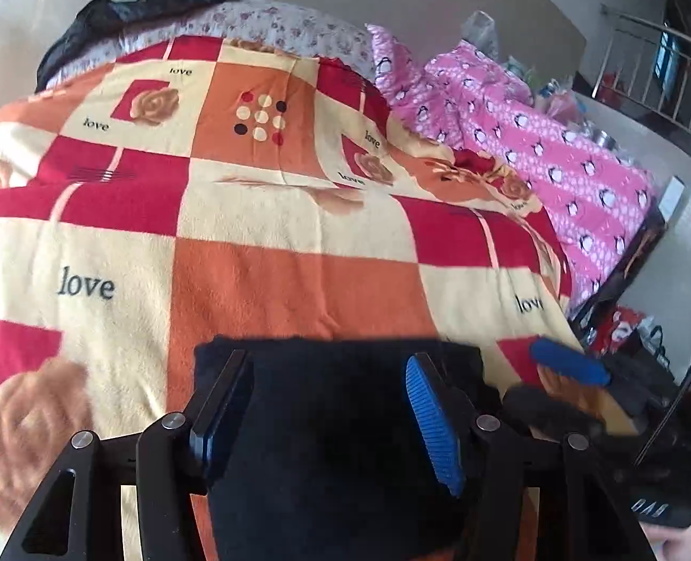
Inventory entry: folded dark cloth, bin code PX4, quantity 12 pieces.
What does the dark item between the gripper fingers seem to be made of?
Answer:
Soft dark fabric
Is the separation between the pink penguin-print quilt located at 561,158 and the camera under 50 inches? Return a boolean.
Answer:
true
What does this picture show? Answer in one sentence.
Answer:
A gripper with two fingers is held over a dark folded cloth on a bed covered with a patterned blanket, with a pink penguin-print quilt in the background.
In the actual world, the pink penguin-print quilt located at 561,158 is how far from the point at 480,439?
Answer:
The pink penguin-print quilt located at 561,158 and the point at 480,439 are 40.3 inches apart.
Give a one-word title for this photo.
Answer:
Bedding
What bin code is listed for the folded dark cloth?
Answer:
Bin code PX4
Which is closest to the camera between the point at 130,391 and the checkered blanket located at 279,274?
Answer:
For the point at 130,391 versus the checkered blanket located at 279,274, closer to the camera is the point at 130,391.
